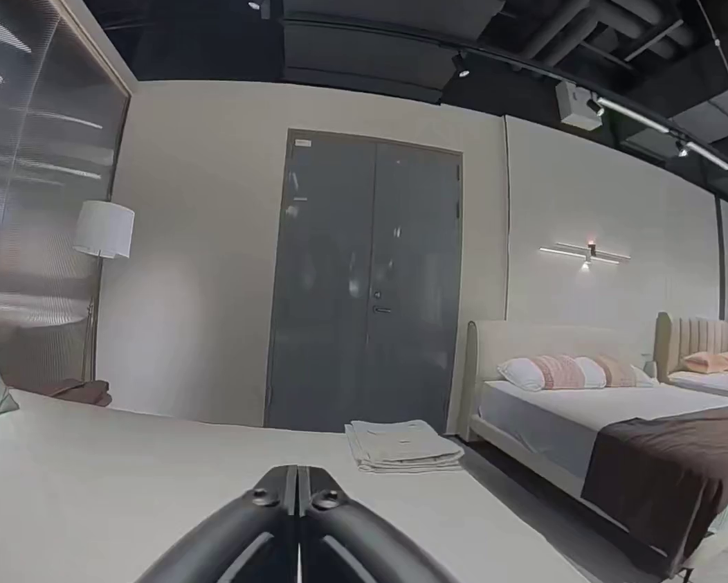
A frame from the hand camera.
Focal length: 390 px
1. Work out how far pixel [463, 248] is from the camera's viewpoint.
122.9 inches
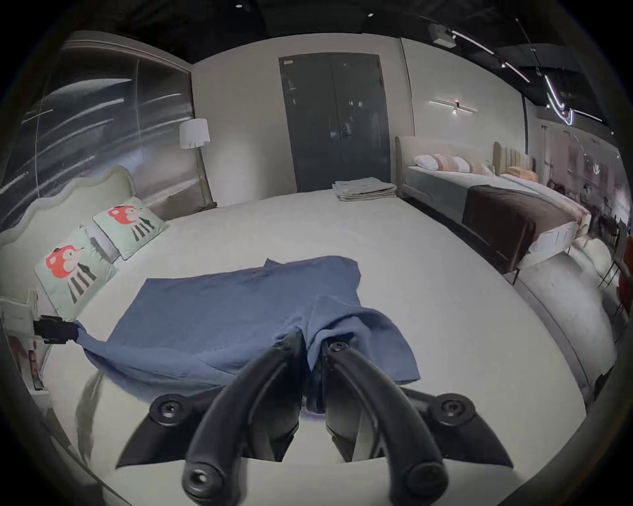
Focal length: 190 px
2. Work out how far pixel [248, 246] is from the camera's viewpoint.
22.4 inches
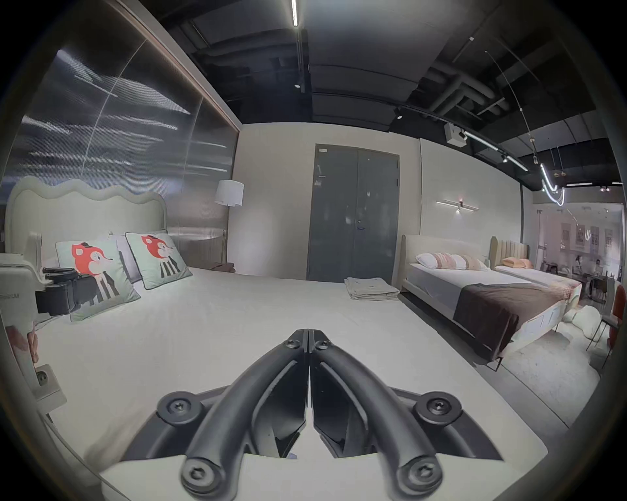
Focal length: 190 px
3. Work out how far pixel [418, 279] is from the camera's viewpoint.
89.9 inches
